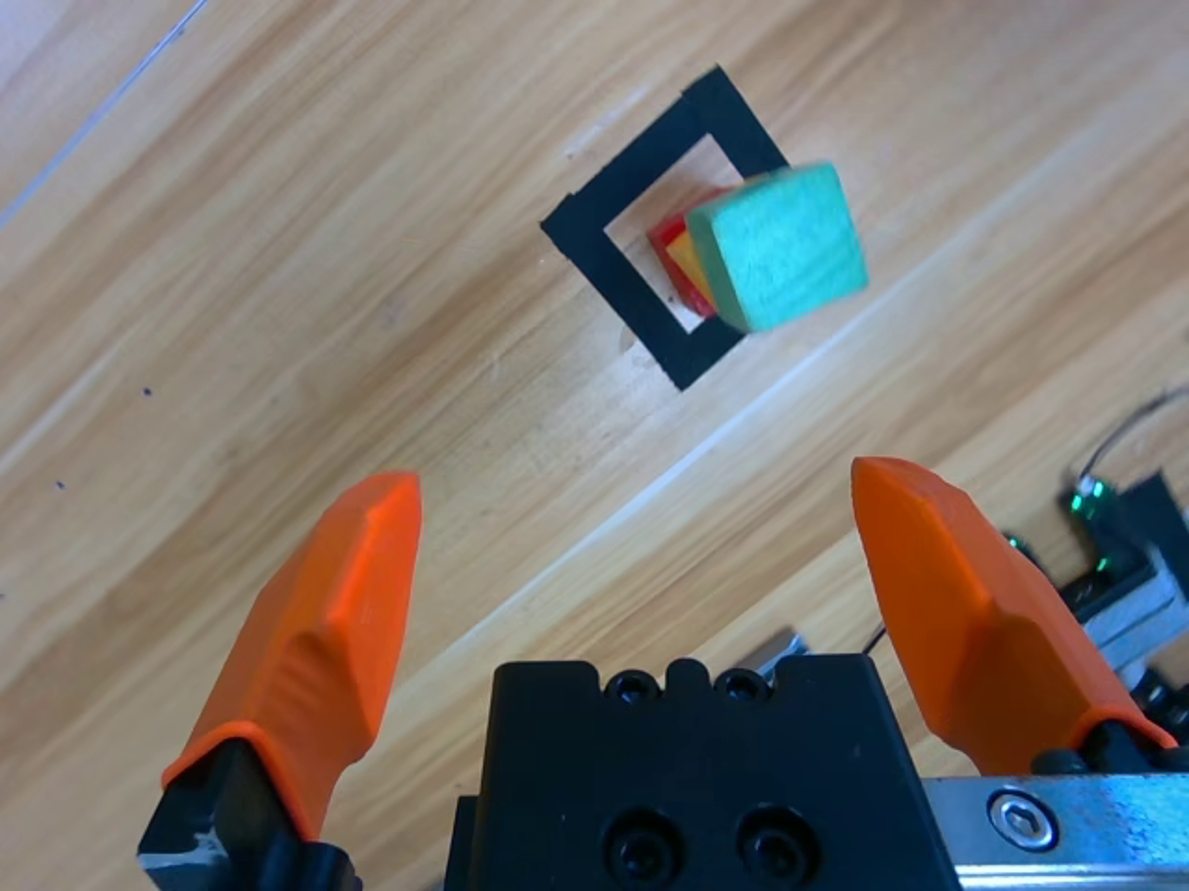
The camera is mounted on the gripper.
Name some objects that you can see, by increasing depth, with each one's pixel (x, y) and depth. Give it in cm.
green wooden block: [783, 245]; 22.0 cm
red block: [667, 231]; 30.2 cm

